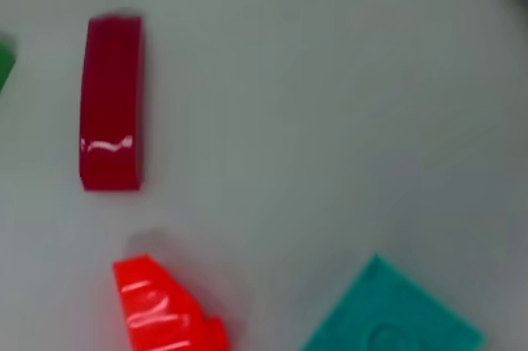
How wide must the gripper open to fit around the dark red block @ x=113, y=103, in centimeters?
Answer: Something like 1.7 cm.
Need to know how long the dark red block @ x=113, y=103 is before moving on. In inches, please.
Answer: It comes to about 2.0 in.
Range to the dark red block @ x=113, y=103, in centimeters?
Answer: Around 21.7 cm.
